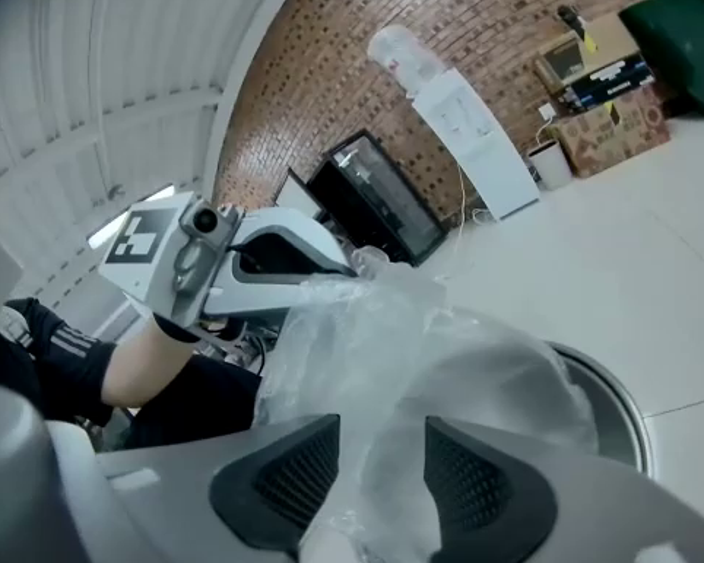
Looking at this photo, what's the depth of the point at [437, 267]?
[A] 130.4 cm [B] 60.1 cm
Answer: A
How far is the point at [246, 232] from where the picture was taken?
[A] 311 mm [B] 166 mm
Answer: B
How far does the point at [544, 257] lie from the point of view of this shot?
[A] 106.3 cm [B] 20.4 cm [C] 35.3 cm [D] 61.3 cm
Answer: D
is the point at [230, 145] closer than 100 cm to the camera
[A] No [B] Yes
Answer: A
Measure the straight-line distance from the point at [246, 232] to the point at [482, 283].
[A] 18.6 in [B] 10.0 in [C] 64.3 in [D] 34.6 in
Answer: D
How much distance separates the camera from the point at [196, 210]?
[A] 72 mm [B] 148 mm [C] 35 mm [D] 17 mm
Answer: B
